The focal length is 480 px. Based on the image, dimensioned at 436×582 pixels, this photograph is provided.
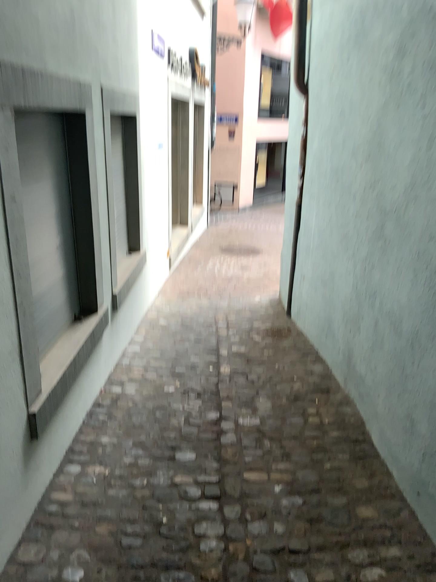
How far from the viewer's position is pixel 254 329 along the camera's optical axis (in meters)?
4.23

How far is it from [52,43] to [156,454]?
2.01 metres

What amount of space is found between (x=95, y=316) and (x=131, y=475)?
989 mm

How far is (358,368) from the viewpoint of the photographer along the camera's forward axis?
9.79ft

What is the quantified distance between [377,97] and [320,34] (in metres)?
1.22

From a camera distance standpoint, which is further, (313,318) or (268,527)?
(313,318)

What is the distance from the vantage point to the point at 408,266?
230 cm

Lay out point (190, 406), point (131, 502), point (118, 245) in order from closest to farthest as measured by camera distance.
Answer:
point (131, 502) → point (190, 406) → point (118, 245)

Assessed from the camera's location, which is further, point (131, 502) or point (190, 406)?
point (190, 406)

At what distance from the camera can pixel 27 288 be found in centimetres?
186

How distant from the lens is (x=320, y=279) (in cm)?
383

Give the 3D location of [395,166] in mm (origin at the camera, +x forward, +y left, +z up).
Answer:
(2449, -905, 603)

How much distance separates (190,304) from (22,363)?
294 cm

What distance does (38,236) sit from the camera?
2.19 m

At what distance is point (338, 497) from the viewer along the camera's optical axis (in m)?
2.25

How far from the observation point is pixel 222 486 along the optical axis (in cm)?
230

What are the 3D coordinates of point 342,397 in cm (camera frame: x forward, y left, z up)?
(319, -83, -75)

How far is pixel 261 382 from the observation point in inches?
133

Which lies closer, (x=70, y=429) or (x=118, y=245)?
(x=70, y=429)

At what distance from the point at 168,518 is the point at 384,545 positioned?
903 millimetres

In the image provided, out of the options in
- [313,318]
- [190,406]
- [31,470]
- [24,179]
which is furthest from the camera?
[313,318]

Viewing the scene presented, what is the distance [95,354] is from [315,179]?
7.13 ft

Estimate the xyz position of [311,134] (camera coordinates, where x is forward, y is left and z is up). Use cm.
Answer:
(393, -77, 123)
